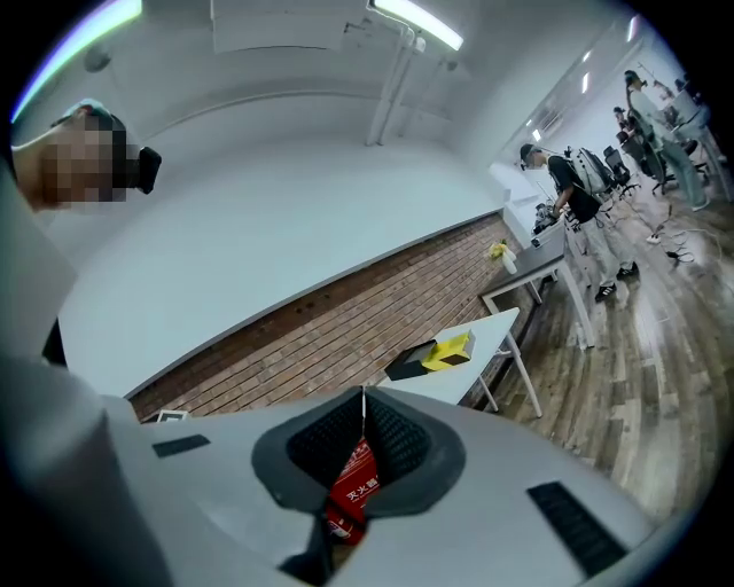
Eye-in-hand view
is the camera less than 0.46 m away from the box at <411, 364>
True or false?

False

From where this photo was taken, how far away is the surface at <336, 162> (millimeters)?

1369 mm

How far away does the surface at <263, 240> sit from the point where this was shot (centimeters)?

91.9 cm

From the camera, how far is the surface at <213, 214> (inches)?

33.9 in

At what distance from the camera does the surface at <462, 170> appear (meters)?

2.224 m

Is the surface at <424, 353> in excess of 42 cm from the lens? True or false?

True

